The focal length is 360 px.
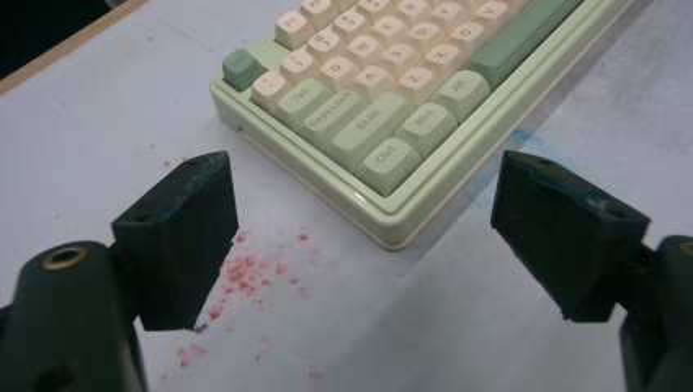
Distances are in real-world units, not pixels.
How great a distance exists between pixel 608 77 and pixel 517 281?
117mm

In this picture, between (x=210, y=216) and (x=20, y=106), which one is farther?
(x=20, y=106)

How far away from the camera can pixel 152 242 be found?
0.227 feet

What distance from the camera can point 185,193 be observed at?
7.9cm

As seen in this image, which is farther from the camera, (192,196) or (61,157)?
(61,157)

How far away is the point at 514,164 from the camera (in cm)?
9.2

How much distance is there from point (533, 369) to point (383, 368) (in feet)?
0.162

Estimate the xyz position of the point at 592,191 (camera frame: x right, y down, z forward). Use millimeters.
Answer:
(54, -1, 77)

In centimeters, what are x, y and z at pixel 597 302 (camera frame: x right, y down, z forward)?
(5.4, 2.3, 7.5)

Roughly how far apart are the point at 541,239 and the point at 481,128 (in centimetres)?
7.6

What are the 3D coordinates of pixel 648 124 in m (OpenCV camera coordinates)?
(0.131, -0.031, 0.153)

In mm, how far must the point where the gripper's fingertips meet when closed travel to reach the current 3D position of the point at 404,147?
40

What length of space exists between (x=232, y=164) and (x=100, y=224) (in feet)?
0.269

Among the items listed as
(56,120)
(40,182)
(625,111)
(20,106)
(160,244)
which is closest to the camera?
(160,244)

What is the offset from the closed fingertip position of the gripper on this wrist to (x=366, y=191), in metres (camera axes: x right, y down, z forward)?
(0.003, 0.003, 0.033)

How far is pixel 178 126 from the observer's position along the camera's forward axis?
232mm

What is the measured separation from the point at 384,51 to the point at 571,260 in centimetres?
13.8

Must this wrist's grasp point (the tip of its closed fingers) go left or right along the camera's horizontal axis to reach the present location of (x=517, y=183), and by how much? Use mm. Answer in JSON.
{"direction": "right", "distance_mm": 39}

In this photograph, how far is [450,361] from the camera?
0.122m

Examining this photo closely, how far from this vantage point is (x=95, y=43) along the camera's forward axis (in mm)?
333

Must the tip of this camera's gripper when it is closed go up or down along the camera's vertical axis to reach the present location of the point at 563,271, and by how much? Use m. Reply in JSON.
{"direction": "down", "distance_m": 0.022}

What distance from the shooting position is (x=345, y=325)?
137 mm

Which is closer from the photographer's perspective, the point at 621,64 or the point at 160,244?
the point at 160,244

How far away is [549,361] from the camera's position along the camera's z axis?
11.5cm

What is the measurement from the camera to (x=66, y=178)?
0.229m

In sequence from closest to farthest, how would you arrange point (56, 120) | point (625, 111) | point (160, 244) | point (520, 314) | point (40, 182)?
point (160, 244) < point (520, 314) < point (625, 111) < point (40, 182) < point (56, 120)
